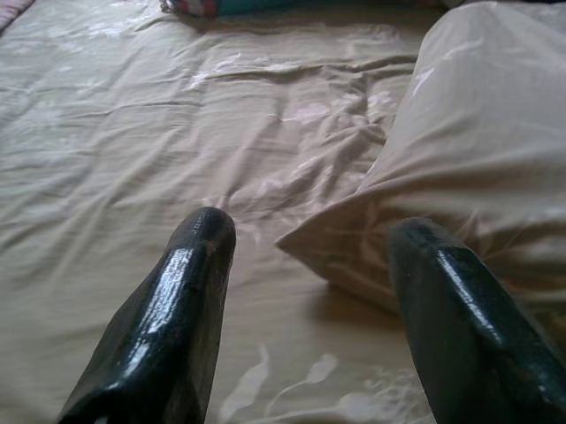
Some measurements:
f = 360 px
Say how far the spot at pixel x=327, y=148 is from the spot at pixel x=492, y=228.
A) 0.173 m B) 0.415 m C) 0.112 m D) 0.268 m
D)

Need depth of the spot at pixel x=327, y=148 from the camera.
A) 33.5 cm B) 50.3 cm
B)

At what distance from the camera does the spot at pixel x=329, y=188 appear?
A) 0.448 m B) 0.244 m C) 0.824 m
A)

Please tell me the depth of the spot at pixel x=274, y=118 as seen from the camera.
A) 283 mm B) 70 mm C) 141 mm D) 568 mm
D)

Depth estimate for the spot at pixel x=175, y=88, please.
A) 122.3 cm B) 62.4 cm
B)

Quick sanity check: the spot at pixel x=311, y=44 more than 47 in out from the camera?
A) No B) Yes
A)

